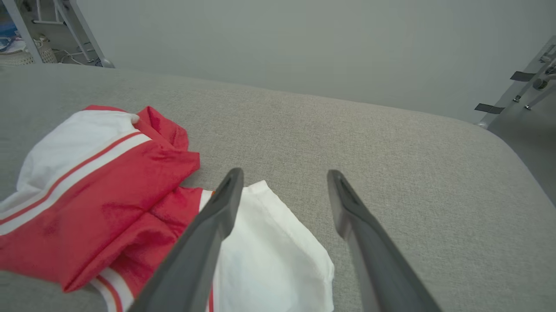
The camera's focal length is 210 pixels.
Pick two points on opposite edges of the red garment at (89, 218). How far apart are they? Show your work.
Physical span ≈ 18.4 cm
Edge pixels: (48, 280), (160, 114)
Span in pixels = sqrt((160 - 48)^2 + (280 - 114)^2) = 200 px
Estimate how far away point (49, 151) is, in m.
0.177
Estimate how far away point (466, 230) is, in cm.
21.3
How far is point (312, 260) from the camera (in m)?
0.170
